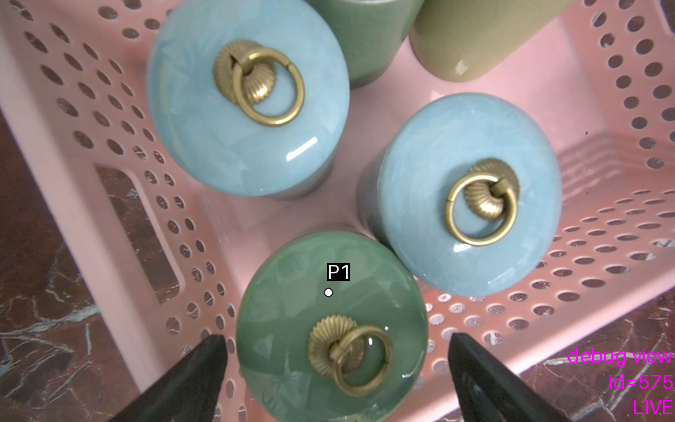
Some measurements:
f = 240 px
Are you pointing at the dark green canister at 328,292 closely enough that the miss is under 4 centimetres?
yes

